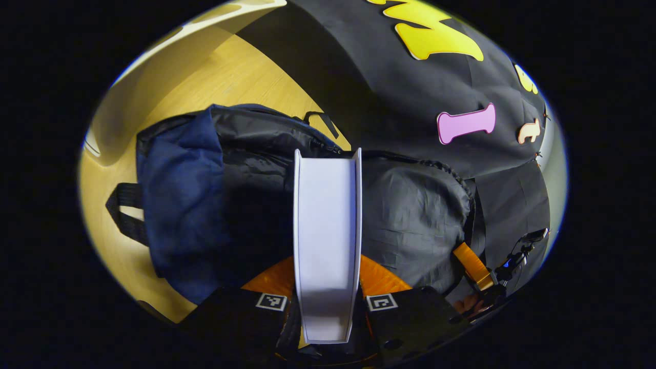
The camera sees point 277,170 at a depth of 200 millimetres.
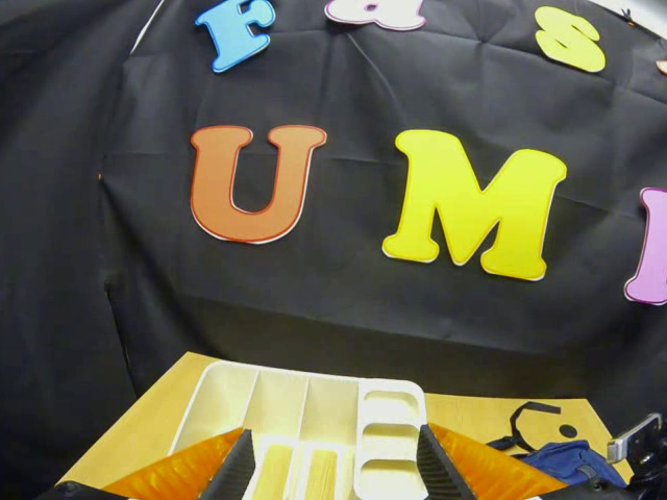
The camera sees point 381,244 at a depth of 624 millimetres.
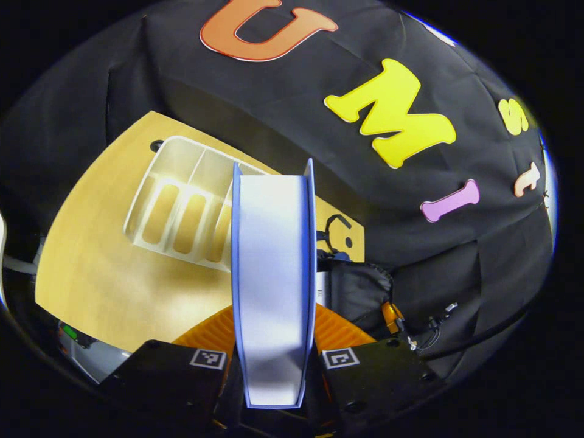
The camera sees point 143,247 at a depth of 346 millimetres.
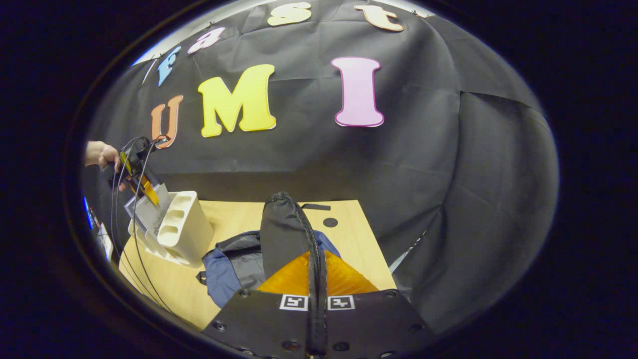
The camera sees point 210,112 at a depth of 491 millimetres.
